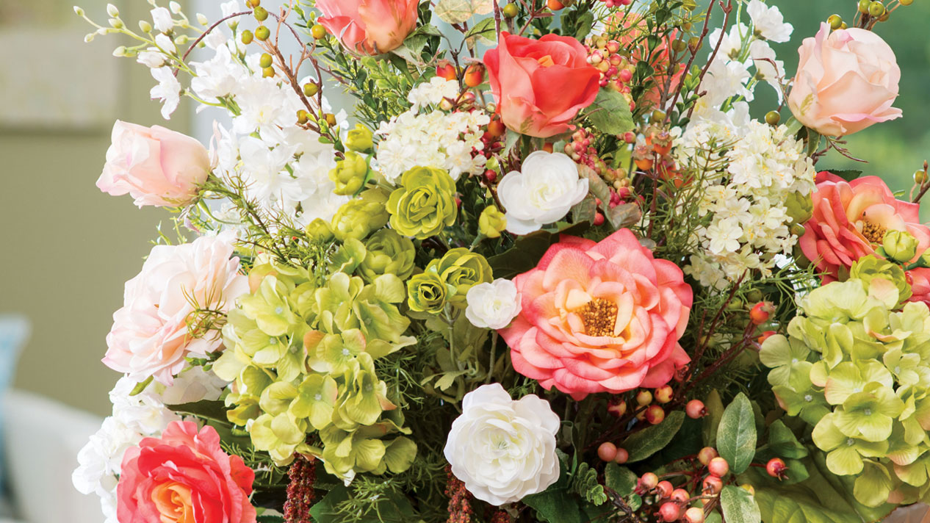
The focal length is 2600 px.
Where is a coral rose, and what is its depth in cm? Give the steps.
Pixel: (599, 317)
Edge pixels: (503, 336), (692, 298)
Apparent size = sqrt((692 - 503)^2 + (336 - 298)^2) = 193 px
Physical size: about 11.8 cm
Depth = focal length * physical size / apparent size = 2600 * 11.8 / 193 = 159.0 cm
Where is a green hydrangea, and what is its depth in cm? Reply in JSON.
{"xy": [879, 388], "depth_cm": 160.1}
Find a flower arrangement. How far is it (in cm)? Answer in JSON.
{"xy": [539, 288], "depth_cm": 159.7}
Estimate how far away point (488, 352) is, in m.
1.663
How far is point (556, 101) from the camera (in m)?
1.611
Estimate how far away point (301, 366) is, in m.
1.600
